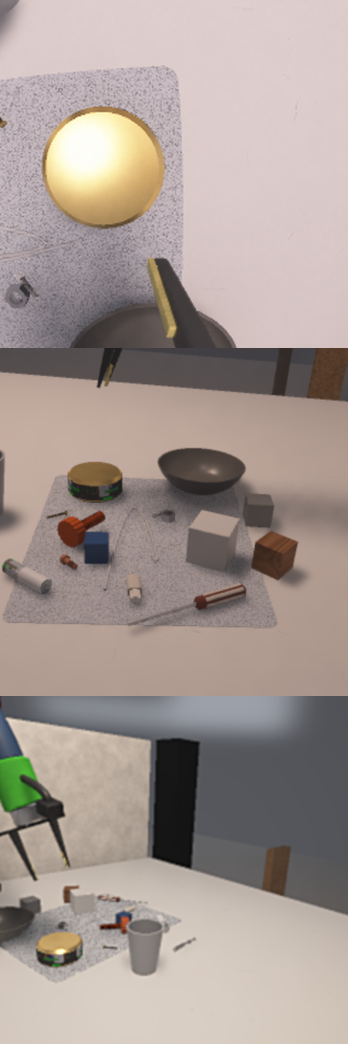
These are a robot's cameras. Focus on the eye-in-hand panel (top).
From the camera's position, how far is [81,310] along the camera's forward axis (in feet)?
0.976

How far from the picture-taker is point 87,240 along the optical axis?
0.287 metres

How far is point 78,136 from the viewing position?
0.784 feet

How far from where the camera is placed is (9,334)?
0.975 feet

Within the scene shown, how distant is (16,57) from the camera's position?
0.852ft

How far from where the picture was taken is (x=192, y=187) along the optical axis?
0.287m

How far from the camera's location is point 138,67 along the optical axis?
0.882ft
